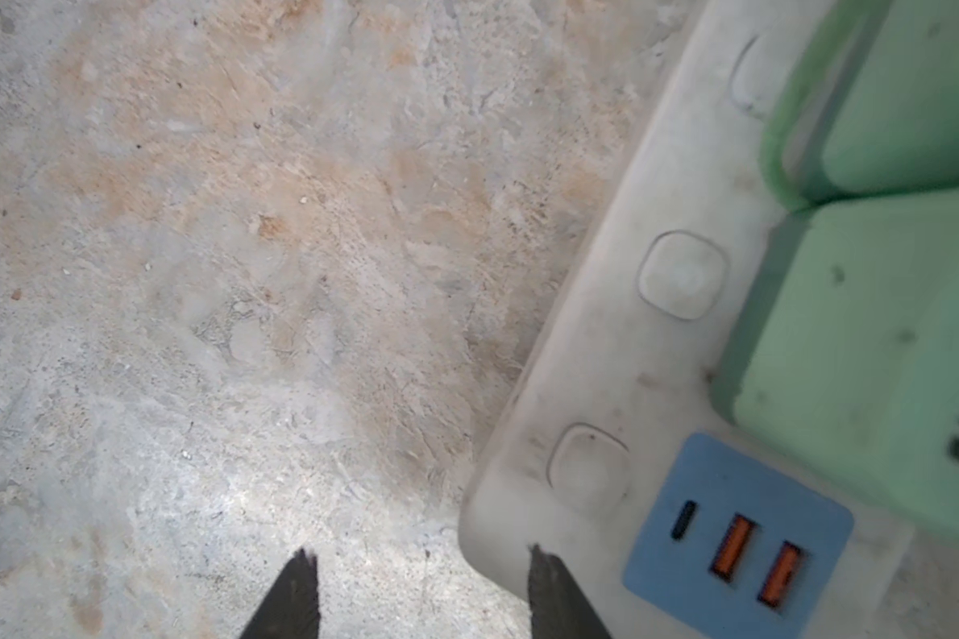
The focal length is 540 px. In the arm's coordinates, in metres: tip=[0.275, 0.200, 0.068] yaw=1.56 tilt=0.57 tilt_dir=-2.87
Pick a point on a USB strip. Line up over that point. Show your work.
USB strip: at (622, 295)
Where the gripper would land: (453, 492)
Error right in the picture ≈ 0.040 m
Error up in the picture ≈ 0.047 m
Picture right, in the arm's axes = (cos(yaw), sin(yaw)) = (cos(1.56), sin(1.56)) = (0.011, 1.000)
Picture up, in the arm's axes = (-sin(yaw), cos(yaw)) = (-1.000, 0.011)
Move = error right × picture right + error up × picture up = 0.040 × (0.011, 1.000) + 0.047 × (-1.000, 0.011) = (-0.047, 0.041) m
Target = tip + move = (0.275, 0.200) + (-0.047, 0.041) = (0.228, 0.241) m
Length of the move = √((-0.047)² + 0.041²) = 0.062 m
Already lined up (within 0.02 m)? 0.062 ≥ 0.02, so no
